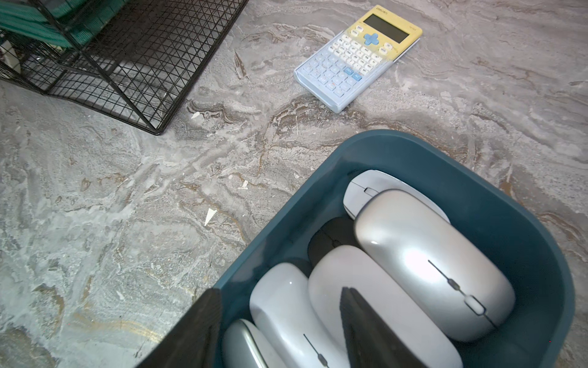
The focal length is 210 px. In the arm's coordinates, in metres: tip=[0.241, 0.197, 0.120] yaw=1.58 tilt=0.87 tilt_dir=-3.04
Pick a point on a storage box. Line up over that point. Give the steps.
Storage box: at (496, 204)
Where the gripper would land: (293, 288)
Gap right in the image ≈ 0.150 m
Gap up in the image ≈ 0.055 m
Image right, in the arm's axes = (cos(yaw), sin(yaw)) = (cos(1.58), sin(1.58)) = (-0.009, 1.000)
Image up, in the arm's axes = (-sin(yaw), cos(yaw)) = (-1.000, -0.009)
Move = gap right * image right + gap up * image up = 0.150 * (-0.009, 1.000) + 0.055 * (-1.000, -0.009) = (-0.056, 0.150) m
Target = tip + move = (0.241, 0.197) + (-0.056, 0.150) = (0.185, 0.347) m
Distance to move = sqrt((-0.056)^2 + 0.150^2) = 0.160 m
Lined up to begin with (within 0.02 m)? 0.160 >= 0.02, so no
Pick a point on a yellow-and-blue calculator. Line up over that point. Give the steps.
Yellow-and-blue calculator: at (356, 60)
Where the gripper would land: (293, 288)
Gap right in the image ≈ 0.083 m
Gap up in the image ≈ 0.244 m
Image right, in the arm's axes = (cos(yaw), sin(yaw)) = (cos(1.58), sin(1.58)) = (-0.009, 1.000)
Image up, in the arm's axes = (-sin(yaw), cos(yaw)) = (-1.000, -0.009)
Move = gap right * image right + gap up * image up = 0.083 * (-0.009, 1.000) + 0.244 * (-1.000, -0.009) = (-0.245, 0.081) m
Target = tip + move = (0.241, 0.197) + (-0.245, 0.081) = (-0.004, 0.278) m
Distance to move = sqrt((-0.245)^2 + 0.081^2) = 0.258 m
Lined up to begin with (within 0.02 m)? 0.258 >= 0.02, so no
